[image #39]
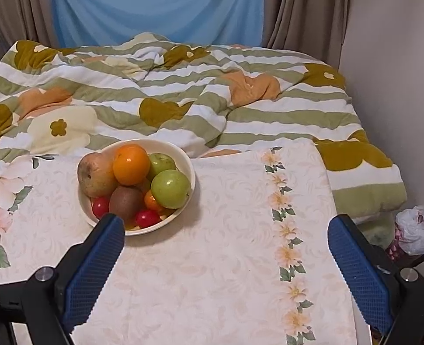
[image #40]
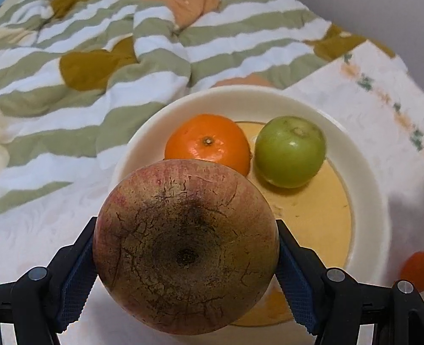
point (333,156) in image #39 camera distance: 62.8 cm.
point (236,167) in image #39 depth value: 47.9 cm.
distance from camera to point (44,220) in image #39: 39.2 cm.
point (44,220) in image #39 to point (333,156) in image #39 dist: 65.1 cm.
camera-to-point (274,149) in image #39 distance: 50.2 cm.
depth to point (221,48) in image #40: 57.8 cm.
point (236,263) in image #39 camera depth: 35.5 cm.
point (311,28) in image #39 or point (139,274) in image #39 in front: Point (139,274) in image #39.
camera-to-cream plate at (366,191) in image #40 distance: 18.2 cm.
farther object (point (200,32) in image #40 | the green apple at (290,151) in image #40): Point (200,32) in image #40.
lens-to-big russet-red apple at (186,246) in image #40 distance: 7.8 cm.
